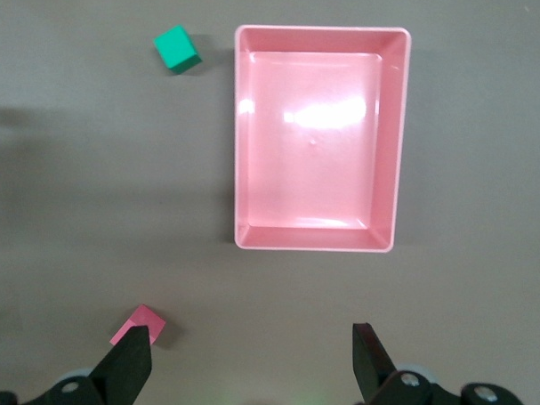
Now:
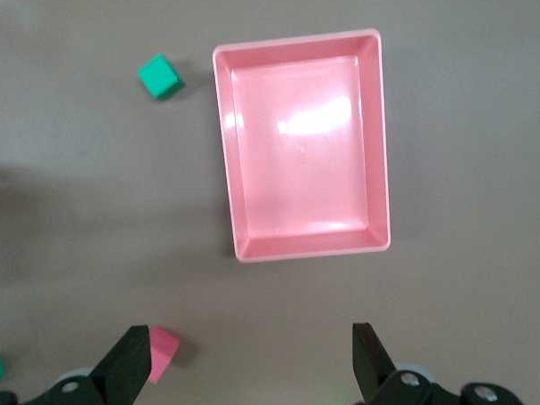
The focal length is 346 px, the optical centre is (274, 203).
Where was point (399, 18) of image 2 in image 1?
[428, 20]
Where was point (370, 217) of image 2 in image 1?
[373, 218]
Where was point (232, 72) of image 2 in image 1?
[252, 54]
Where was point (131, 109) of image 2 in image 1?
[142, 79]
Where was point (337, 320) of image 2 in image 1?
[327, 318]
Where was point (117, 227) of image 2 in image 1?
[114, 199]
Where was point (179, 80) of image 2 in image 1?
[196, 54]
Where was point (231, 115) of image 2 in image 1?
[246, 97]
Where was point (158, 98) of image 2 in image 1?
[172, 70]
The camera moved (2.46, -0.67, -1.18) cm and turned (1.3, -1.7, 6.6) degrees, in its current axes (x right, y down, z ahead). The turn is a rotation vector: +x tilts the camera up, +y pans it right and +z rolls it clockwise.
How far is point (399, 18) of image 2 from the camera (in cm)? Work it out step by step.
Match in image 1: (428, 20)
Lens distortion: small
Corrected for the turn = (428, 20) rotated by (-1.3, 1.7, -6.6) degrees = (417, 11)
Disparity in x = 417 - 399 = 18 px
Pixels from centre = 417 - 274 = 143 px
Depth = (focal length * move right - pixels from centre * move ahead) / disparity = (346 * 2.46 - 143 * (-1.18)) / 18 = (851.16 - (-168.74)) / 18 = 1019.9 / 18 = 56.7 cm
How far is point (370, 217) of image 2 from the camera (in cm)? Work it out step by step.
Match in image 1: (373, 218)
Lens distortion: small
Corrected for the turn = (373, 218) rotated by (-1.3, 1.7, -6.6) degrees = (386, 214)
Disparity in x = 386 - 370 = 16 px
Pixels from centre = 386 - 274 = 112 px
Depth = (focal length * move right - pixels from centre * move ahead) / disparity = (346 * 2.46 - 112 * (-1.18)) / 16 = (851.16 - (-132.16)) / 16 = 983.32 / 16 = 61.5 cm
